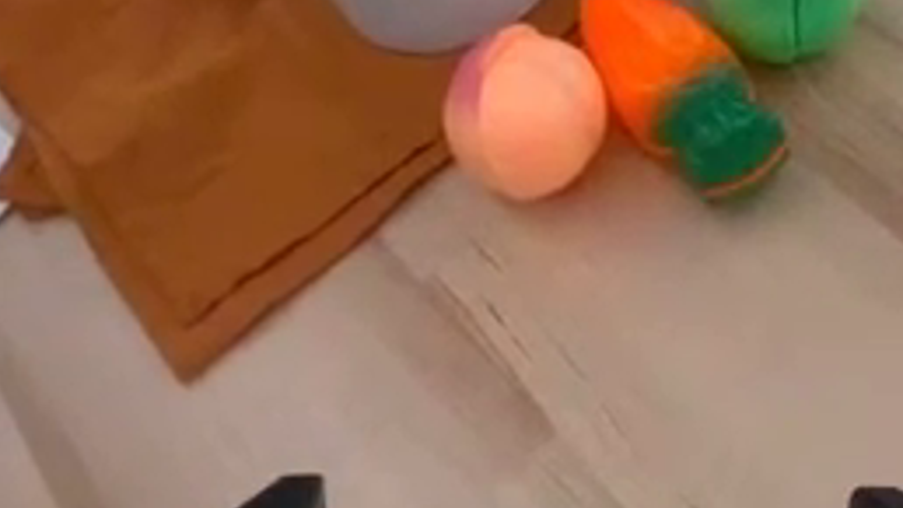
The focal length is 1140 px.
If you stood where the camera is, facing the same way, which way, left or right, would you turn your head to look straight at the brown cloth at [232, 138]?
left

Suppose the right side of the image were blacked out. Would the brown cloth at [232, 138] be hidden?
no

